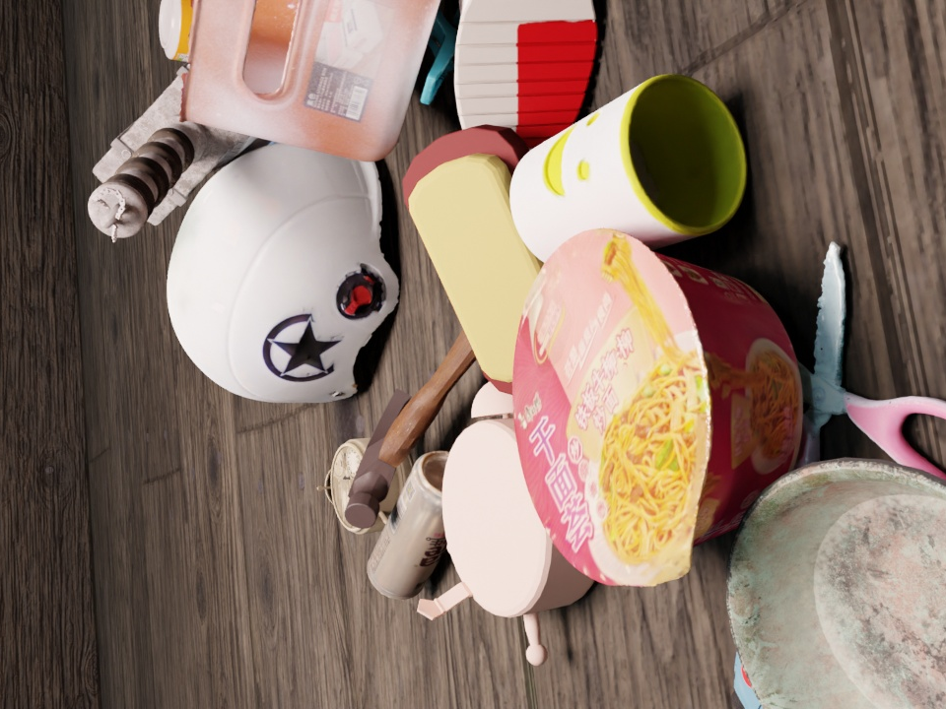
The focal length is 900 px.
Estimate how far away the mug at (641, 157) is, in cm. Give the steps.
Opposite edges: (512, 175), (746, 173)
Physical size across the line of sight ~ 12.8 cm
Size in the image = sqrt((746 - 512)**2 + (175 - 173)**2) = 234 px
Distance from the camera = focal length * physical size / size in the image = 900 * 12.8 / 234 = 49.2 cm
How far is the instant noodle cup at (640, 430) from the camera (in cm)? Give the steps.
Opposite edges: (624, 233), (624, 586)
Physical size across the line of sight ~ 18.4 cm
Size in the image = 586 - 233 = 353 px
Distance from the camera = focal length * physical size / size in the image = 900 * 18.4 / 353 = 46.9 cm
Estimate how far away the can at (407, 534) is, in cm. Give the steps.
Opposite edges: (447, 451), (380, 592)
Physical size across the line of sight ~ 12.7 cm
Size in the image = sqrt((447 - 380)**2 + (592 - 451)**2) = 156 px
Distance from the camera = focal length * physical size / size in the image = 900 * 12.7 / 156 = 73.3 cm
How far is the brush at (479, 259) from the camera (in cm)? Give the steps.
Opposite edges: (470, 127), (501, 391)
Physical size across the line of sight ~ 16.5 cm
Size in the image = sqrt((501 - 470)**2 + (391 - 127)**2) = 266 px
Distance from the camera = focal length * physical size / size in the image = 900 * 16.5 / 266 = 55.8 cm
